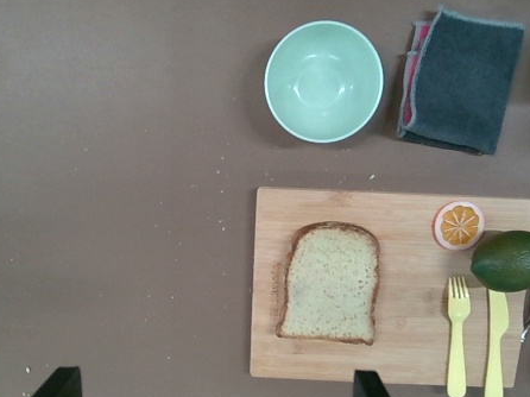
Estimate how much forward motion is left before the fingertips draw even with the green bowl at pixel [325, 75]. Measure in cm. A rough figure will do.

About 35 cm.

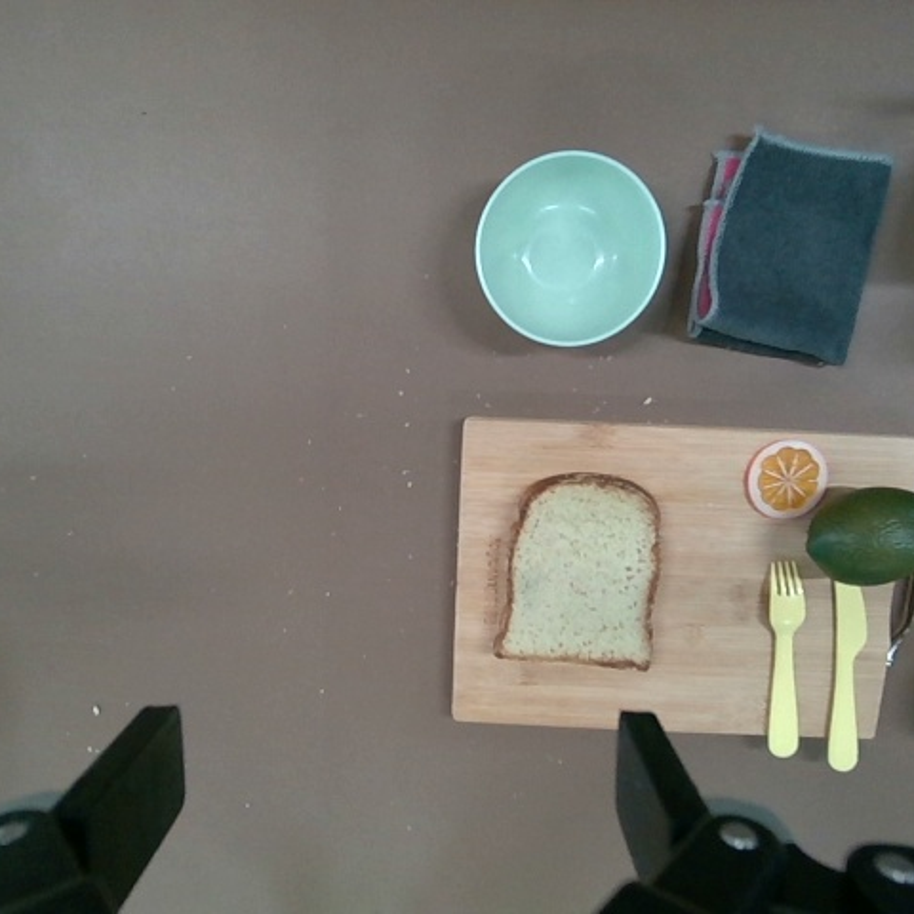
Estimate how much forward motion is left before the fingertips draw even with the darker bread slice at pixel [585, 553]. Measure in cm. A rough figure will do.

About 37 cm.

